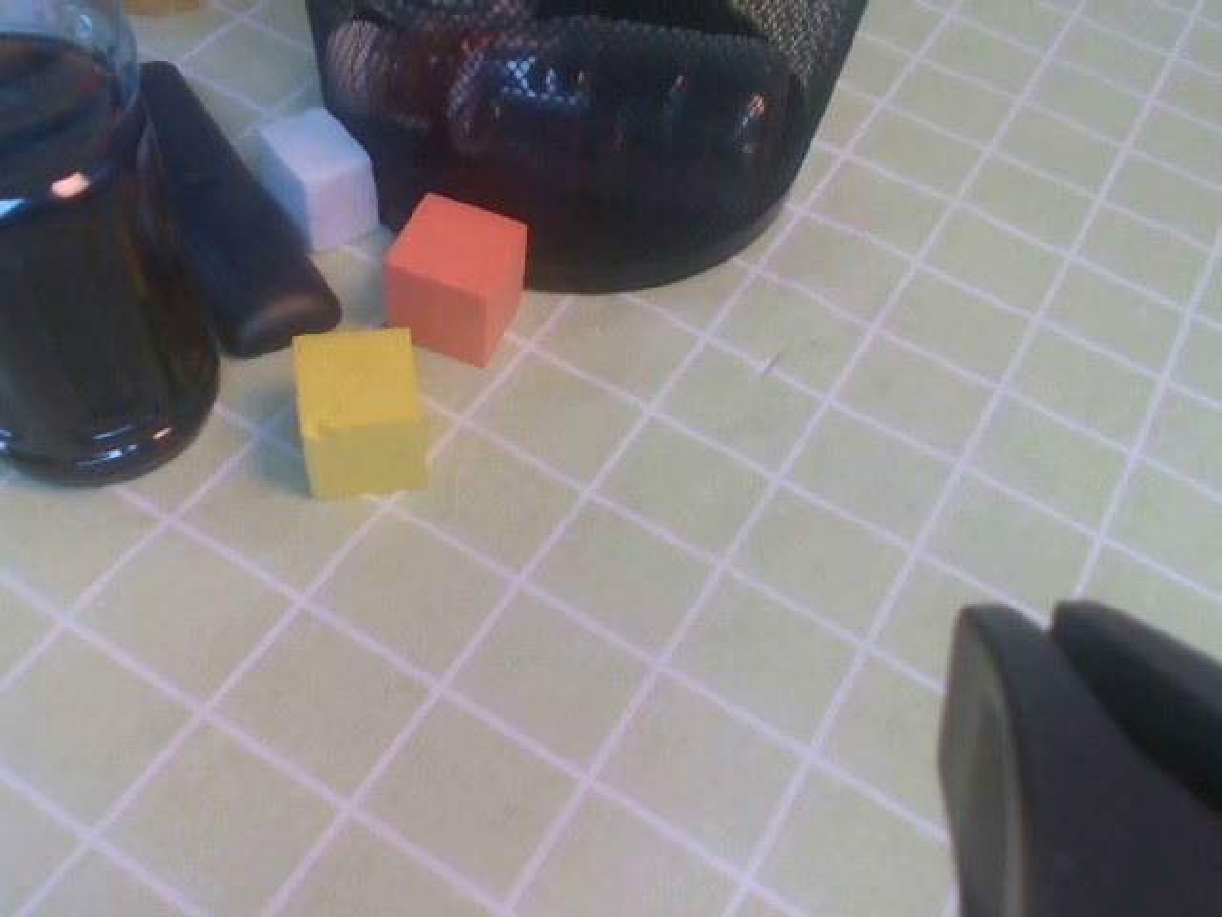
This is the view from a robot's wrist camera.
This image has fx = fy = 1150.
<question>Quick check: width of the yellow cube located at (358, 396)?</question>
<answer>Somewhere near 3.4 centimetres.</answer>
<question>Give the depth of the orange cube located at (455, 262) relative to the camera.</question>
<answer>Estimated at 37.5 centimetres.</answer>
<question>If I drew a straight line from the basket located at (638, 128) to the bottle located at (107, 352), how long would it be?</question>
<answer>About 18.4 centimetres apart.</answer>
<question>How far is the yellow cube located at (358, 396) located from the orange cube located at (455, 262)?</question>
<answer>Just about 6.3 centimetres.</answer>
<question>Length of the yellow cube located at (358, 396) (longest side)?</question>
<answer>4.9 centimetres, roughly.</answer>
